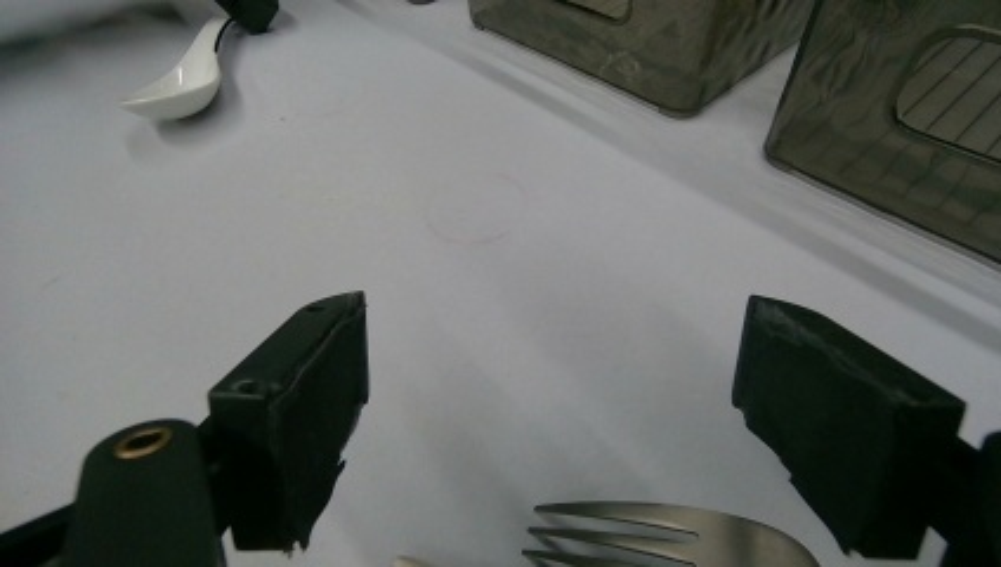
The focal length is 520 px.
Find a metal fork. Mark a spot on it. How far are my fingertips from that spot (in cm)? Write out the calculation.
Where the fingertips would meet: pixel (540, 313), depth ≈ 11.2 cm
Metal fork: pixel (723, 537), depth ≈ 11.6 cm
Forward = object depth - fingertip depth = 11.6 - 11.2 = 0.4 cm
Right of the fingertips ≈ 4.2 cm
Down from the fingertips ≈ 5.1 cm
Total distance = √(forward² + right² + down²) = √(0.4² + 4.2² + 5.1²) = 6.6 cm
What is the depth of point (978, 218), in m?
0.15
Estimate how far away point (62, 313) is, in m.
0.19
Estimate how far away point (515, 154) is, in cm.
21.4
